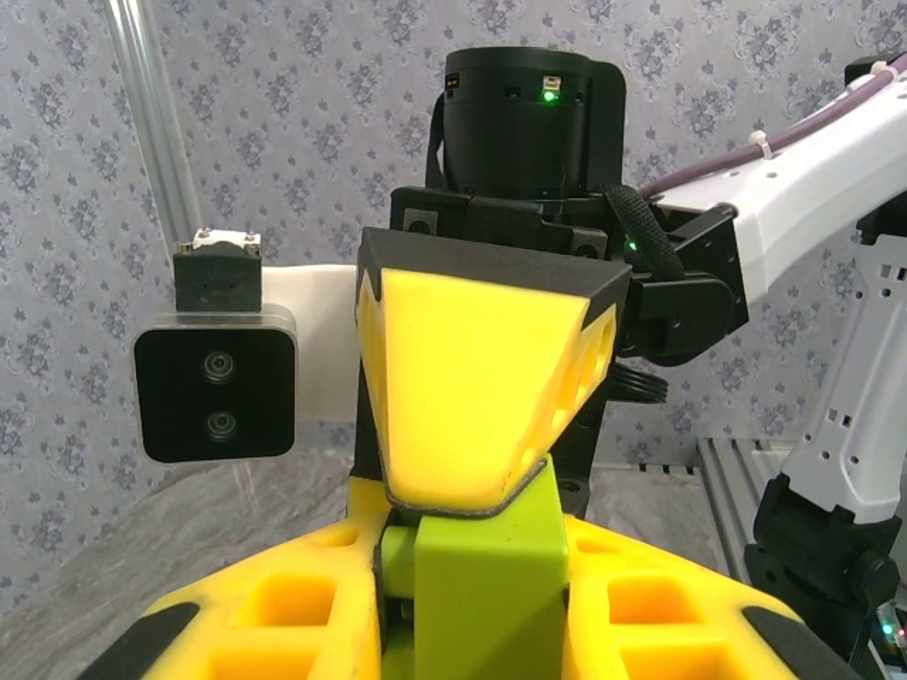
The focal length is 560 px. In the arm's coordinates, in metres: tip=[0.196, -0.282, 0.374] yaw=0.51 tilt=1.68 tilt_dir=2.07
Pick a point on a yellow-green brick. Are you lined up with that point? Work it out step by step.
Yellow-green brick: at (482, 567)
Spot straight below the gripper: (468, 550)
Gap right in the image ≈ 0.003 m
Gap up in the image ≈ -0.020 m
Image right, in the arm's axes = (cos(yaw), sin(yaw)) = (cos(0.51), sin(0.51)) = (0.873, 0.488)
Image up, in the arm's axes = (-sin(yaw), cos(yaw)) = (-0.488, 0.873)
Move = gap right × image right + gap up × image up = 0.003 × (0.873, 0.488) + (-0.020) × (-0.488, 0.873) = (0.012, -0.016) m
Target = tip + move = (0.196, -0.282) + (0.012, -0.016) = (0.208, -0.298) m
Distance to move = √(0.012² + (-0.016)²) = 0.02000 m
Lined up (within 0.02 m)? 0.02000 ≥ 0.02, so no
